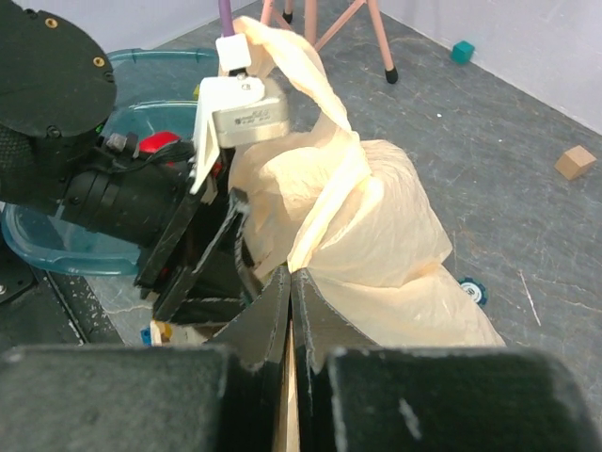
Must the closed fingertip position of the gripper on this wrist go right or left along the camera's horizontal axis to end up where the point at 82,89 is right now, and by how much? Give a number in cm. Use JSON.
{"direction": "left", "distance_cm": 8.7}

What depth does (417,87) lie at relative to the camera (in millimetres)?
676

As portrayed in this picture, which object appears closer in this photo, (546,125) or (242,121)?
(242,121)

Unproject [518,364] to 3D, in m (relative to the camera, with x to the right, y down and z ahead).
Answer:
(0.018, 0.011, 0.033)

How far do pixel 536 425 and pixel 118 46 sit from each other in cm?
91.8

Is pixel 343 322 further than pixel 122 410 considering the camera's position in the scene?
Yes

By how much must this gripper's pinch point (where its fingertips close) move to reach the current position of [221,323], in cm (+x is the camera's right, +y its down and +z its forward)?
(-5.3, 5.1, 13.6)

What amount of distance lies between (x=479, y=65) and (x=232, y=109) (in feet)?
2.102

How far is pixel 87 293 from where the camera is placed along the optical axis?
48.8cm

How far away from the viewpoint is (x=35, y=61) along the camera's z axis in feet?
0.511

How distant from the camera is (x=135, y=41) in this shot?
31.59 inches

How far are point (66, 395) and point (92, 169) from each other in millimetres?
219

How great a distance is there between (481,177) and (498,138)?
3.37 inches

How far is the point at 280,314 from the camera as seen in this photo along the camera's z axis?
0.318 ft

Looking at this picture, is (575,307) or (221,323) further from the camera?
(575,307)

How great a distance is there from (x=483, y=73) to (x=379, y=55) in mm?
181

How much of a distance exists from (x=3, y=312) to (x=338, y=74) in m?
0.594

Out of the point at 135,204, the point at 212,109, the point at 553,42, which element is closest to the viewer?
the point at 212,109

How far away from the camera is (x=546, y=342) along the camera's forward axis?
444mm

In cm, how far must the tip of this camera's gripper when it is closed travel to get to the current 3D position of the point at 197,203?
10.4

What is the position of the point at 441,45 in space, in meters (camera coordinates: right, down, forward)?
(0.255, -0.327, 0.737)

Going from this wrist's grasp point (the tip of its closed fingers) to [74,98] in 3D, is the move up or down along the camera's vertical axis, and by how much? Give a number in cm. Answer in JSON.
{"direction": "up", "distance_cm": 6.9}

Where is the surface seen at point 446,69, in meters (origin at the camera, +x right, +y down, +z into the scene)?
(0.250, -0.270, 0.701)

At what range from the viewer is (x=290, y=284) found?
0.122 m

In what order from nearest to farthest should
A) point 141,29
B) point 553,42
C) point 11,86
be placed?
point 11,86, point 553,42, point 141,29

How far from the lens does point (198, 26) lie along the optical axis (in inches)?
30.92

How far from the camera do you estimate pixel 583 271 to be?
1.609ft
